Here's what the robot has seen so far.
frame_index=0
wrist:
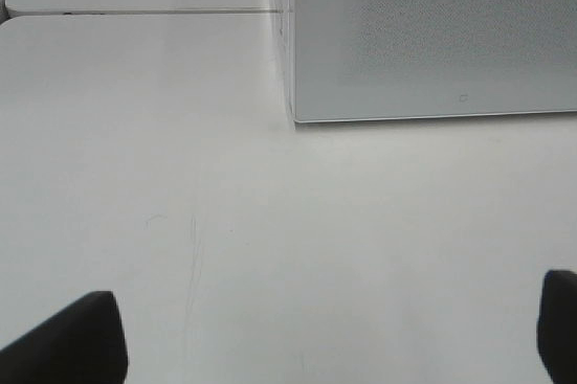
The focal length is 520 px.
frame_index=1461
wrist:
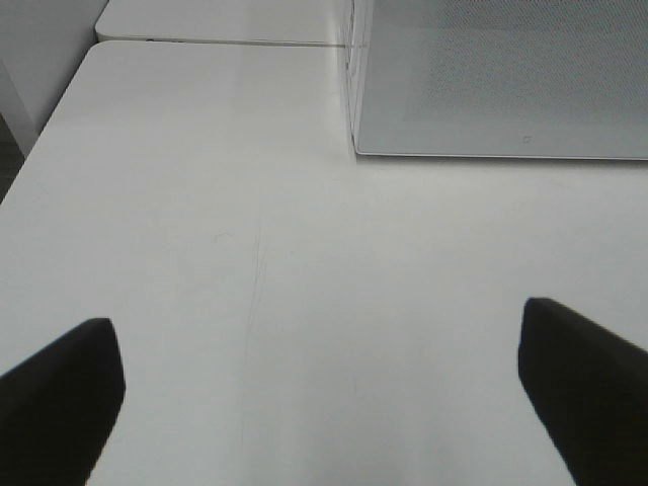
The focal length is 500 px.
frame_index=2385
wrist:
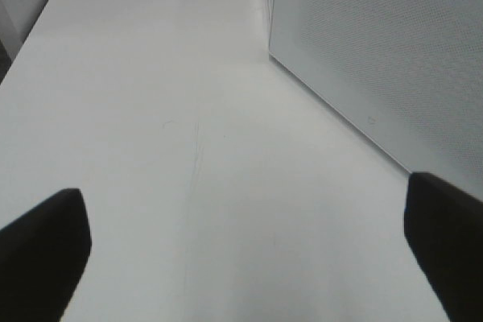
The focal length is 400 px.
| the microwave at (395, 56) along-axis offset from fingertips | 25.9 cm |
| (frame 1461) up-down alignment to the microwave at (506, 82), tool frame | 2.7 cm up |
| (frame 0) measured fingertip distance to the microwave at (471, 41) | 41.6 cm |
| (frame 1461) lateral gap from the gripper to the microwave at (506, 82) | 17.4 cm to the right |
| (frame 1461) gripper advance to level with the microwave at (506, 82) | 37.1 cm |
